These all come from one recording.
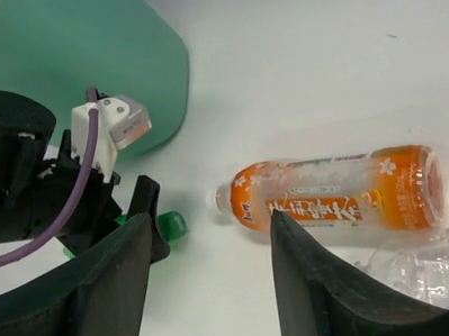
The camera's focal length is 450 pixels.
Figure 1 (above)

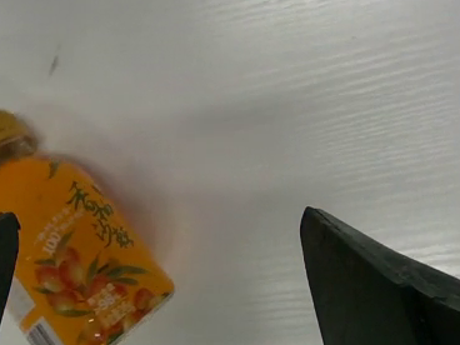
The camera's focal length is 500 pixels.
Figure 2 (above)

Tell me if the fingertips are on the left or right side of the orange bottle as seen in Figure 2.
Right.
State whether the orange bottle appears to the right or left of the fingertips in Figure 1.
Right.
